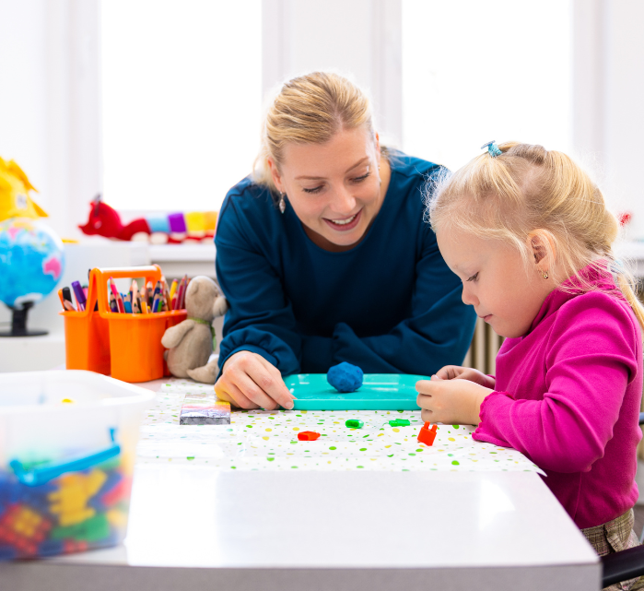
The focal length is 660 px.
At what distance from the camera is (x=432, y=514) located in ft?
1.72

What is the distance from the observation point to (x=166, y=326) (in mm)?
1171

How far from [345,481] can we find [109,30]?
2177mm

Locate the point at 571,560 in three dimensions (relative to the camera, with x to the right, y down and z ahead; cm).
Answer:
(17, 18, 44)

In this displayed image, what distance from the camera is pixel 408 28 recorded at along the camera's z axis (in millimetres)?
2295

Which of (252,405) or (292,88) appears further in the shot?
(292,88)

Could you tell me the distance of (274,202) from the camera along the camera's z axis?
1247 mm

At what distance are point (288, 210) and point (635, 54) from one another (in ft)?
5.18

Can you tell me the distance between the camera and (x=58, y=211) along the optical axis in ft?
7.46

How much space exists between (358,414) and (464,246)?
259 mm

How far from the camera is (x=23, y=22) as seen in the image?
203cm

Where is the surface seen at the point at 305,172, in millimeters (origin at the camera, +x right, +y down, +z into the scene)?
(-27, -200, 1073)

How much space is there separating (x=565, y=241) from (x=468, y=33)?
1.76 meters

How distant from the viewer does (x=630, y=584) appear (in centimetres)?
73

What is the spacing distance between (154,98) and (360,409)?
1792 mm

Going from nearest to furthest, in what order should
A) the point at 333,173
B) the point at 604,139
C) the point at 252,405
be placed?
the point at 252,405, the point at 333,173, the point at 604,139

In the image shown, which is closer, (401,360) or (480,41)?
(401,360)

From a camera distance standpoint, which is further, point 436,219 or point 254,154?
point 254,154

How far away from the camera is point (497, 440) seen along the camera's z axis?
2.36 ft

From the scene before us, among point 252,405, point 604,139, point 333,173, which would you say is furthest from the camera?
point 604,139

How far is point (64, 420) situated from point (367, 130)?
78 cm

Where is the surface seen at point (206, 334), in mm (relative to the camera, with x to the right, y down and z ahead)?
(-205, 69, 1168)

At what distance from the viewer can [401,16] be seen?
7.40 ft
